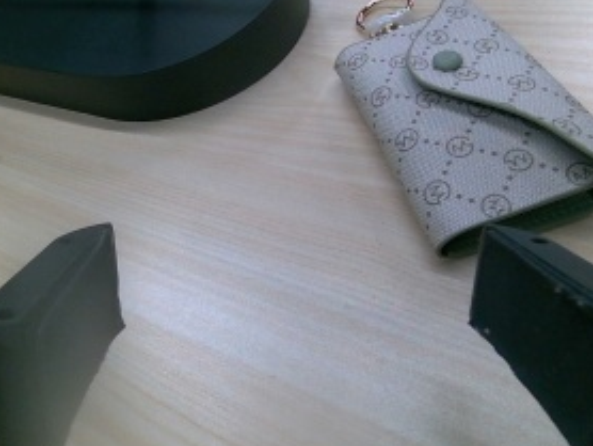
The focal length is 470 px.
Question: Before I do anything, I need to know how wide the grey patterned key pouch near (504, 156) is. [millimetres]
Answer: 61 millimetres

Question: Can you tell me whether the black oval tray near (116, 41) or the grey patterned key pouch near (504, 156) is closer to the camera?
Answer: the grey patterned key pouch

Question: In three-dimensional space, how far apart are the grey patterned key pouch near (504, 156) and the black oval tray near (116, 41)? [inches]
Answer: 9.0 inches

